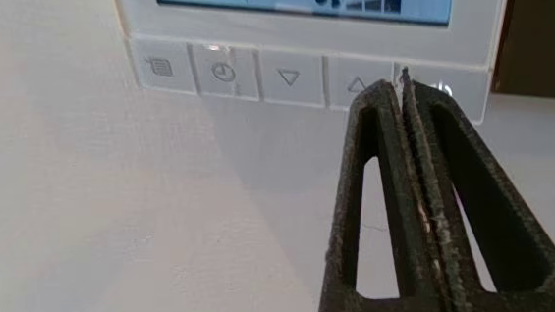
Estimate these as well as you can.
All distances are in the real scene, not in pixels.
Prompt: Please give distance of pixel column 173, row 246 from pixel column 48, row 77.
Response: 8.3 cm

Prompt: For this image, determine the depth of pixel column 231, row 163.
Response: 21.4 cm

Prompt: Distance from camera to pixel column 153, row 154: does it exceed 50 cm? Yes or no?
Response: no

